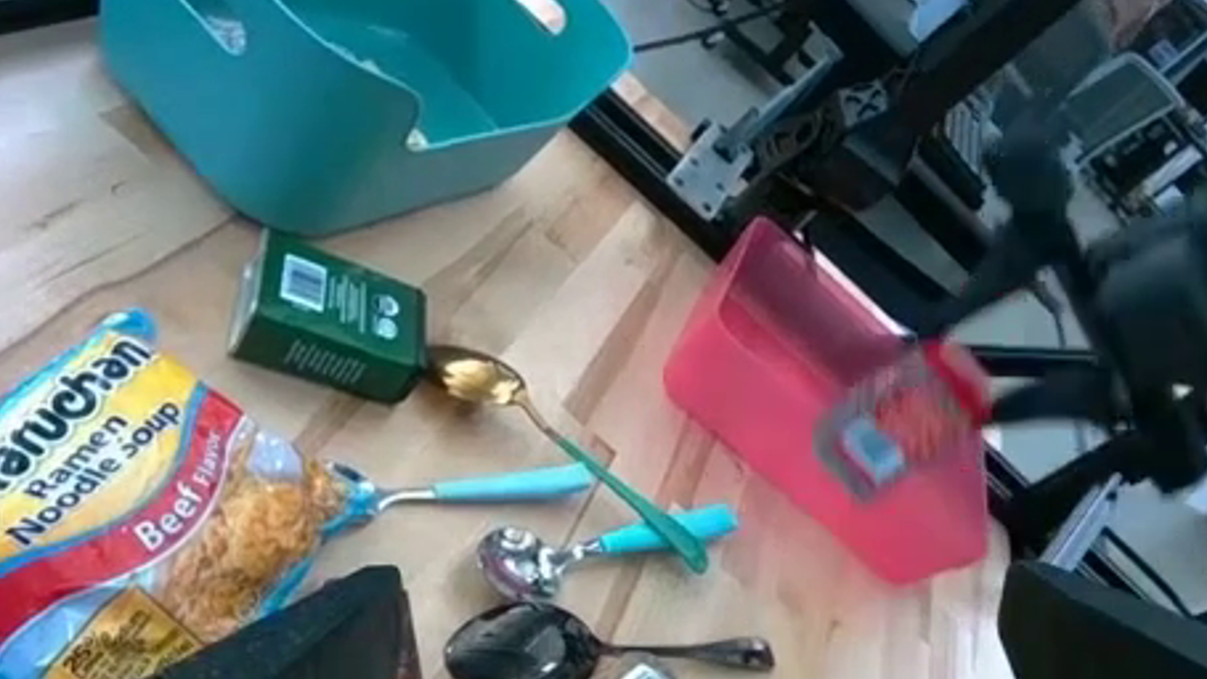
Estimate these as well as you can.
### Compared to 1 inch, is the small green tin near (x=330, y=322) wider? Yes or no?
yes

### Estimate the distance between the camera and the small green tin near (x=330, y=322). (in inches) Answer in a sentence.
Measured from the camera, the small green tin near (x=330, y=322) is 15.1 inches away.

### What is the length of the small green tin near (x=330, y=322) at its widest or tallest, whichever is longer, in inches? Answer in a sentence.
The real-world length of the small green tin near (x=330, y=322) comes to approximately 3.3 inches.

